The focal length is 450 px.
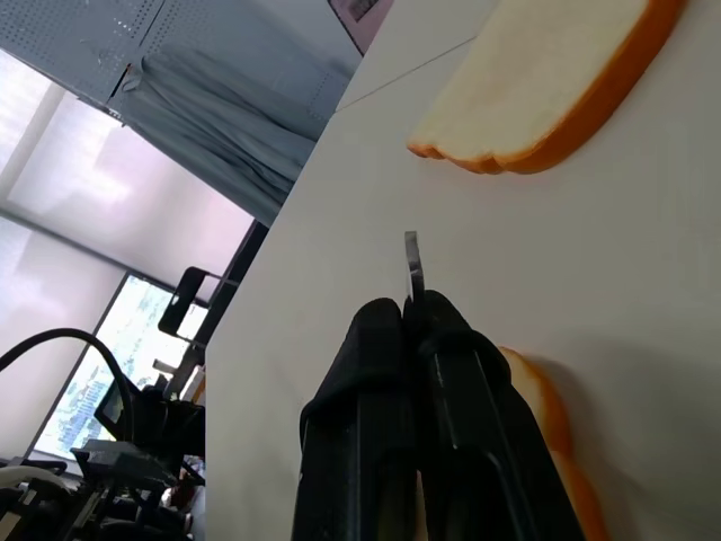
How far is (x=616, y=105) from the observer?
0.496ft

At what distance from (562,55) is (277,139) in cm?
114.6

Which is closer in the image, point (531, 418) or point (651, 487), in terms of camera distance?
point (531, 418)

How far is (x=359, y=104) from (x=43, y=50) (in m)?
1.076

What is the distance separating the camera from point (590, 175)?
0.149m

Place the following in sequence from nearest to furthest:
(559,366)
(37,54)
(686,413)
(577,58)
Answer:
(686,413), (559,366), (577,58), (37,54)

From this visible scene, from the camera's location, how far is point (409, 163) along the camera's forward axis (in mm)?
288

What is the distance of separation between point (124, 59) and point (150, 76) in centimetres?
7.9

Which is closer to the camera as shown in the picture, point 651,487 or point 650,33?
point 651,487

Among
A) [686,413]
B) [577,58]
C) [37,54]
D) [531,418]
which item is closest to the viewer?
[531,418]

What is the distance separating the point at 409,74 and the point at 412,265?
13.59 inches

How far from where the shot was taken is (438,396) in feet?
0.207

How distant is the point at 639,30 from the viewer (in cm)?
14.3

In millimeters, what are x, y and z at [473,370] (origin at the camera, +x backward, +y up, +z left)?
(-67, -15, -17)

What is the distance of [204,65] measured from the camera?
1194 mm

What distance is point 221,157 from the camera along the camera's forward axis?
124.3 cm

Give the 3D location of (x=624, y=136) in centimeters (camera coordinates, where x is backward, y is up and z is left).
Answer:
(-14.3, 4.4, -8.6)

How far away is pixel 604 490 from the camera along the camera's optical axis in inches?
4.01

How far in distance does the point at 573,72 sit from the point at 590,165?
0.037 m

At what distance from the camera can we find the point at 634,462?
99 mm

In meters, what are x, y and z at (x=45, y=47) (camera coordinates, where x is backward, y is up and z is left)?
(-1.114, 0.570, 0.799)

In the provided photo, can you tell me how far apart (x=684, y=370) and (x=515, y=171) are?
103 mm

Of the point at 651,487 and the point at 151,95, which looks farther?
the point at 151,95
